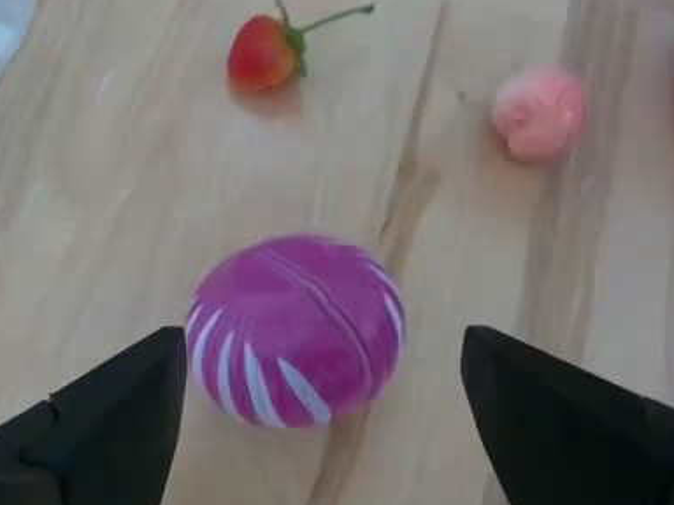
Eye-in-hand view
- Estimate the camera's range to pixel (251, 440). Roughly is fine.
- 16 cm from the camera.
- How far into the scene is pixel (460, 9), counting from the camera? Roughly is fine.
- It's about 22 cm away.
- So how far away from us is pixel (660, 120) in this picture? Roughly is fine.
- 22 cm.
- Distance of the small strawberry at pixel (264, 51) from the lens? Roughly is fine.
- 19 cm, roughly.
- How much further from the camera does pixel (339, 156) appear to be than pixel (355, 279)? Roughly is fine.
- 6 cm.
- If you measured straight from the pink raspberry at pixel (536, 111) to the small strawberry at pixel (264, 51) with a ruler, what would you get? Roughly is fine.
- Roughly 9 cm.
